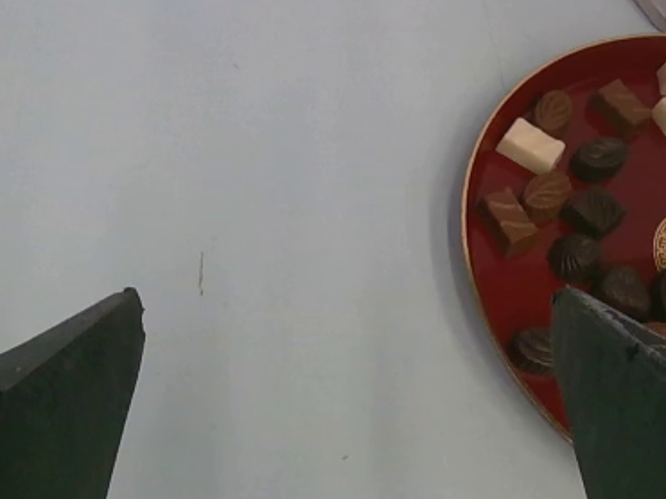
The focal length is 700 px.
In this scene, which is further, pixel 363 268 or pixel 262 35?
pixel 262 35

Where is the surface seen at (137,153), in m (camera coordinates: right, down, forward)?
(-0.117, -0.058, 0.420)

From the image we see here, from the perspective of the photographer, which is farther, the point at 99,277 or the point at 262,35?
the point at 262,35

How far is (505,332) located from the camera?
1.213 feet

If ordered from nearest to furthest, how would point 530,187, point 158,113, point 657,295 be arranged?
1. point 657,295
2. point 530,187
3. point 158,113

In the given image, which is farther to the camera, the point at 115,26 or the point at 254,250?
the point at 115,26

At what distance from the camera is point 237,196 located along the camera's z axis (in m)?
0.41

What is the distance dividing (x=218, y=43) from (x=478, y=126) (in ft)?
0.58

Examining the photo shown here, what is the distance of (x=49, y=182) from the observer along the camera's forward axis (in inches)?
16.14

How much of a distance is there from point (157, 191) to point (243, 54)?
113 mm

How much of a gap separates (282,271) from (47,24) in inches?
9.49

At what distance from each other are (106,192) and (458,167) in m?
0.21

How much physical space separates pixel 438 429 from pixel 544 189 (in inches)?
5.90

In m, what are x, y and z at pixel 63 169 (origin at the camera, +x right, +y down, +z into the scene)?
(-0.158, -0.047, 0.414)

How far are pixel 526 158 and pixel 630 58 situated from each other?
11.0 cm

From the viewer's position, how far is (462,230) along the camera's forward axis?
37.5cm

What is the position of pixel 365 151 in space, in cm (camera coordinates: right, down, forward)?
(2.0, -6.0, 42.5)

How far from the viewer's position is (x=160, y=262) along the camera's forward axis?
389mm

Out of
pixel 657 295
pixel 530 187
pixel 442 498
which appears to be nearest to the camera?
pixel 442 498

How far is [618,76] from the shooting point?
449 millimetres

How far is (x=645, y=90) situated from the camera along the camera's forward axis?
1.468 feet

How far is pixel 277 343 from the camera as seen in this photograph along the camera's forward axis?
0.37 m

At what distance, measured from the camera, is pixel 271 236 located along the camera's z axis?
1.306 ft
